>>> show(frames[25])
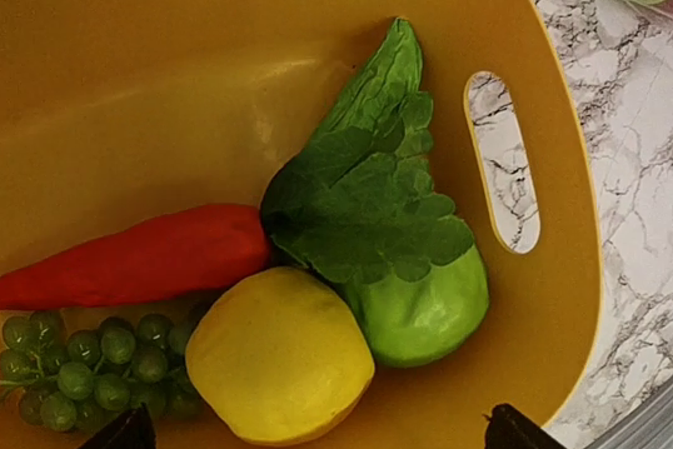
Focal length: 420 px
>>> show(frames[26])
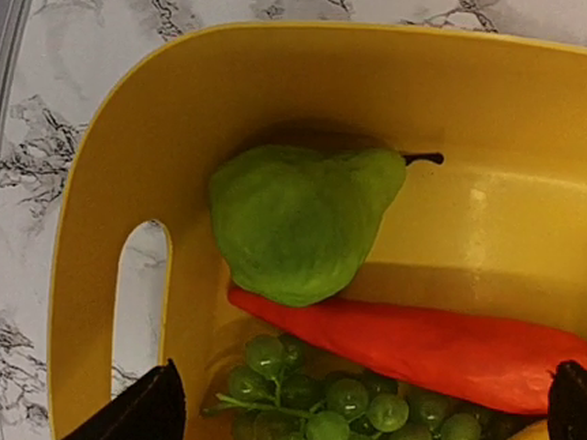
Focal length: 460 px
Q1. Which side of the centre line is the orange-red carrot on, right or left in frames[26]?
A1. right

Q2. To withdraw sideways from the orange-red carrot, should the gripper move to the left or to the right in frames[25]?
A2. right

